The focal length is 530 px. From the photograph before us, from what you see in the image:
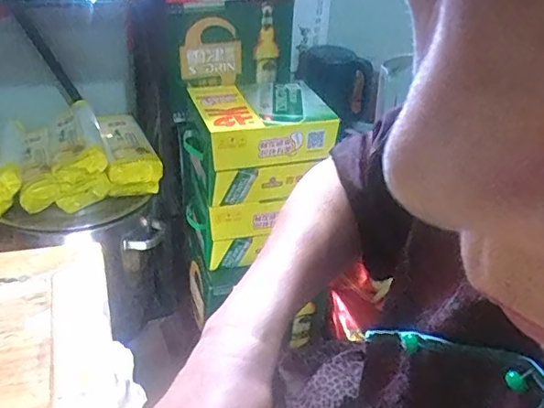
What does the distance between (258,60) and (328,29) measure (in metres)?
0.427

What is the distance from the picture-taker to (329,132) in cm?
111.9

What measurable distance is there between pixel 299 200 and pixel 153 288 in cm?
101.3

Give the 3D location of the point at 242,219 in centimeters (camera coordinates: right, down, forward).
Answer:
(-6.4, 3.3, 114.6)

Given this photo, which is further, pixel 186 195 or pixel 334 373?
pixel 186 195

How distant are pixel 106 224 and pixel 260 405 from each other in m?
0.883

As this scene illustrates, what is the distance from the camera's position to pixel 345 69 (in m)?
1.521

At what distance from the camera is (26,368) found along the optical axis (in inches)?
18.35

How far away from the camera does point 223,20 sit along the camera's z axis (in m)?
1.155

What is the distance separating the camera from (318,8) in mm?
1515

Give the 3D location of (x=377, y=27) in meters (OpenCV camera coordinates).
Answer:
(0.351, -0.585, 1.763)

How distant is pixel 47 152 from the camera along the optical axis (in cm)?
115.4

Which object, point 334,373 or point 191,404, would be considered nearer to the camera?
point 191,404

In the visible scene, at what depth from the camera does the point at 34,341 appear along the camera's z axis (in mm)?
493

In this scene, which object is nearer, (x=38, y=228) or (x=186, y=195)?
(x=38, y=228)

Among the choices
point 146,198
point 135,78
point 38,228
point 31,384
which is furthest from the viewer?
point 135,78

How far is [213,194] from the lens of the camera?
1085 millimetres

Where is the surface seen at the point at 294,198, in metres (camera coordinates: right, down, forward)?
(0.019, -0.004, 0.439)

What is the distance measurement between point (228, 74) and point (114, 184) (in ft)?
1.175

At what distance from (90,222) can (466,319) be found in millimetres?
1003

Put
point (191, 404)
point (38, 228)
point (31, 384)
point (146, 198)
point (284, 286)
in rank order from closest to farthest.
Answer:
point (191, 404), point (284, 286), point (31, 384), point (38, 228), point (146, 198)

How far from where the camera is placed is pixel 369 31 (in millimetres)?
1735

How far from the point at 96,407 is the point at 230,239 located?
731 mm
